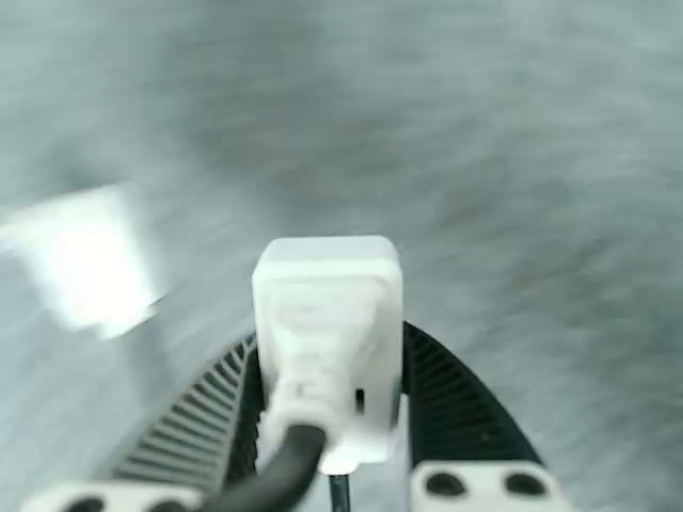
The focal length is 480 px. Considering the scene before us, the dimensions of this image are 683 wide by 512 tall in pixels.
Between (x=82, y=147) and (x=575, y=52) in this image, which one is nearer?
(x=575, y=52)

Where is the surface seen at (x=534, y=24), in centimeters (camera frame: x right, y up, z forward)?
(6.4, 7.7, 15.9)

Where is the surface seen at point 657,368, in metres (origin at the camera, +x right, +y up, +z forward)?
(0.120, -0.042, 0.181)

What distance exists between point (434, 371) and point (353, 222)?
0.093m

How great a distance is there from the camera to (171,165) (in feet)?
0.644

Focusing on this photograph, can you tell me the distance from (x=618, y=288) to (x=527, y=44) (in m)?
0.093

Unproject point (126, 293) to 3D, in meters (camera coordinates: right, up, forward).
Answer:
(-0.085, -0.015, 0.193)

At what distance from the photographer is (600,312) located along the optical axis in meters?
0.180

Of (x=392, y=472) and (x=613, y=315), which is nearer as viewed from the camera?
(x=613, y=315)

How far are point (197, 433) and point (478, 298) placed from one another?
129mm

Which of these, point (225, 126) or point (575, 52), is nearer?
point (575, 52)

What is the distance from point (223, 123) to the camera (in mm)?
188

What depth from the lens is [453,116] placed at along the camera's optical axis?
17.2 cm

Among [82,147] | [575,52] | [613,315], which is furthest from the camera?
[82,147]

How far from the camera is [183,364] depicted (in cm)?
22.0

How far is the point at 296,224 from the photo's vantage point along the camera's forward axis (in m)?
0.193

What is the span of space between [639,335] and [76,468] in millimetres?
268

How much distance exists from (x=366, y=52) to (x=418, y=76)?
2.0 cm

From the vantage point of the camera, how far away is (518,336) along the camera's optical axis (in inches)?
7.40

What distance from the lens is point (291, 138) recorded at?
18.4cm

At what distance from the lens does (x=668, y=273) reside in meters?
0.173

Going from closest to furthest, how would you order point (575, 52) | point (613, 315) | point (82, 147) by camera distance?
point (575, 52) → point (613, 315) → point (82, 147)

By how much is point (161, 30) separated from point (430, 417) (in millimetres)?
169
